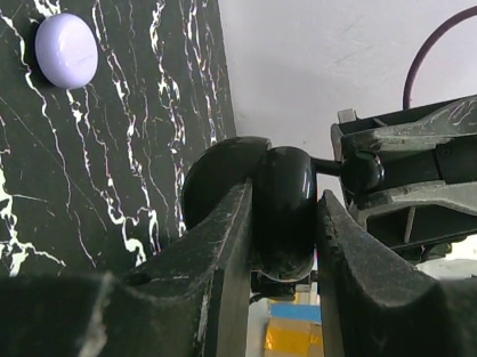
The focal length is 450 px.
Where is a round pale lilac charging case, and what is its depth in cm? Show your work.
Pixel: (65, 47)
Edge pixels: (57, 15), (75, 87)
Size in pixels = sqrt((75 - 57)**2 + (87 - 15)**2) = 74 px
Actual size ~ 4.7 cm
Distance from the camera = focal length * actual size / size in pixels = 450 * 4.7 / 74 = 28.6 cm
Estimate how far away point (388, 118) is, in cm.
22.9
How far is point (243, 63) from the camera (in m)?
0.75
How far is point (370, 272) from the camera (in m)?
0.08
